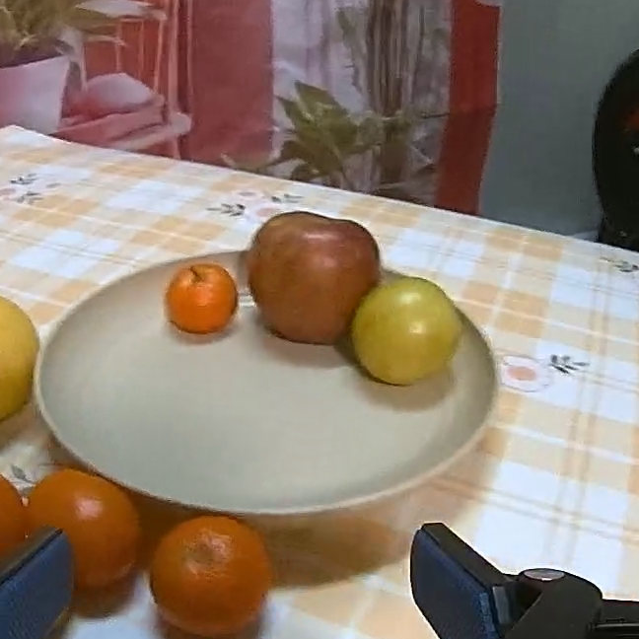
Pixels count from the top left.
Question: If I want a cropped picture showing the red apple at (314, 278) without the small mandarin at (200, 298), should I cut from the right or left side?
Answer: left

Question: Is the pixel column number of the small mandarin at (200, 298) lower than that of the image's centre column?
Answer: yes

